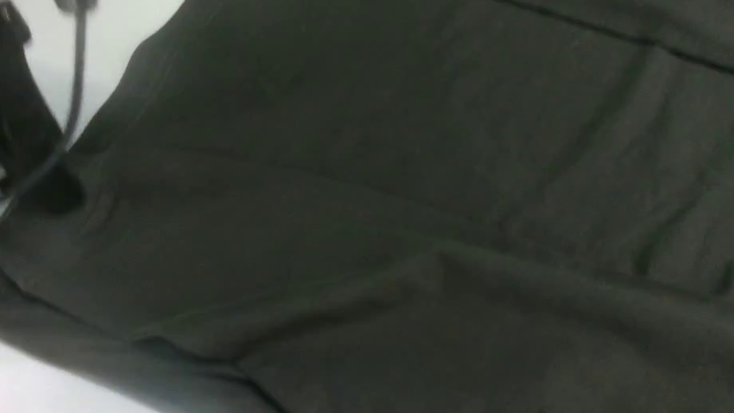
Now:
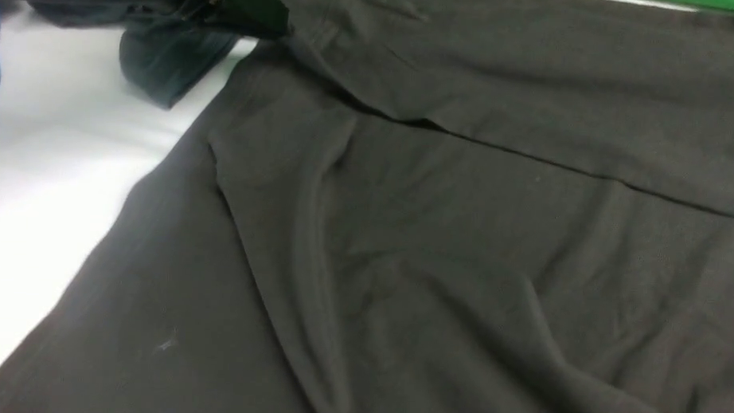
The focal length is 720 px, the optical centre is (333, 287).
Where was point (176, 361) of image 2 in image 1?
[180, 229]
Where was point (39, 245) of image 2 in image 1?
hidden
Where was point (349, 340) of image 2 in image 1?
[363, 210]
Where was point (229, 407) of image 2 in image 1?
[235, 276]
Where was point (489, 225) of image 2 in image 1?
[517, 92]
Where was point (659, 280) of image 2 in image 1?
[699, 151]
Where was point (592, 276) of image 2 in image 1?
[626, 147]
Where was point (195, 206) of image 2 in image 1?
[201, 70]
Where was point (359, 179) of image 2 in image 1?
[378, 42]
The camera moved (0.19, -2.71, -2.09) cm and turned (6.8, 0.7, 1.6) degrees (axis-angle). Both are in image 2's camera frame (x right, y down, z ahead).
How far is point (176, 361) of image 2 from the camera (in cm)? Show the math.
Match in image 1: (180, 229)
Lens distortion: small
Corrected for the turn = (180, 229) rotated by (-6.8, -0.7, -1.6) degrees = (171, 319)
Parallax in y = 319 - 361 = -42 px
Pixels from centre = 319 - 287 = 32 px
Depth = (focal length · move down - pixels from centre · move ahead) / parallax = (720 · (-2.71) - 32 · (-2.09)) / (-42) = (-1951.2 - (-66.88)) / (-42) = -1884.32 / (-42) = 44.9 cm
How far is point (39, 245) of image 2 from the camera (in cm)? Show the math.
Match in image 1: hidden, so can't triangulate
Depth by eye ≈ 53.5 cm
